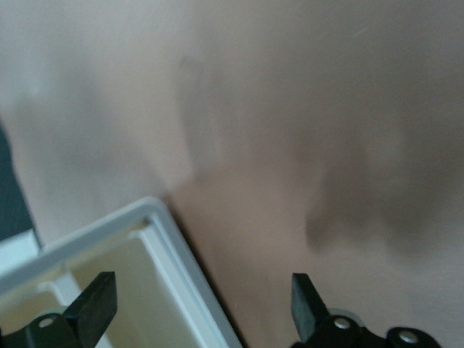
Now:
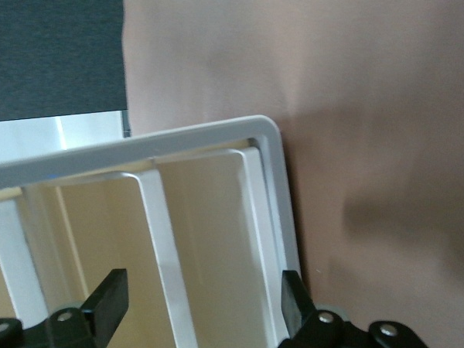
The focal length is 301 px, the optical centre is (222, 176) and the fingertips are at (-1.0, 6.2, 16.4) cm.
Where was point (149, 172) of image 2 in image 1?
[63, 276]
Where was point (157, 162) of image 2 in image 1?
[69, 264]
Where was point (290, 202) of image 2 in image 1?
[195, 258]
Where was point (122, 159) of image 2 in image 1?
[35, 272]
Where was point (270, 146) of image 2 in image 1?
[161, 219]
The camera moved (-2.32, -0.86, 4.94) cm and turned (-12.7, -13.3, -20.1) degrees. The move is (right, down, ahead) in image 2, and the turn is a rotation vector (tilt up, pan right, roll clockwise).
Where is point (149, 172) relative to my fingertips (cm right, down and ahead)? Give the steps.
Same point in image 1: (63, 276)
Lens distortion: small, but the point shifts too little to triangulate reliably
Depth ~ 15.9 cm
Right of the camera = (x - centre x) * depth / focal length = (149 - 222) * 15.9 / 301 = -3.9 cm
Down from the camera = (y - centre y) * depth / focal length = (172 - 176) * 15.9 / 301 = -0.2 cm
From the fingertips = (right, down, depth) - fingertips = (-3.9, -0.2, 15.9) - (-1.0, 6.2, 16.4) = (-2.9, -6.4, -0.5) cm
Between the fingers? no
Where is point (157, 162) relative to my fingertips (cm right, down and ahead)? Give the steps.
Same point in image 1: (69, 264)
Lens distortion: small, but the point shifts too little to triangulate reliably
Depth ~ 16.4 cm
Right of the camera = (x - centre x) * depth / focal length = (157 - 222) * 16.4 / 301 = -3.5 cm
Down from the camera = (y - centre y) * depth / focal length = (162 - 176) * 16.4 / 301 = -0.8 cm
From the fingertips = (right, down, depth) - fingertips = (-3.5, -0.8, 16.4) - (-1.0, 6.2, 16.4) = (-2.5, -7.0, 0.0) cm
Between the fingers? no
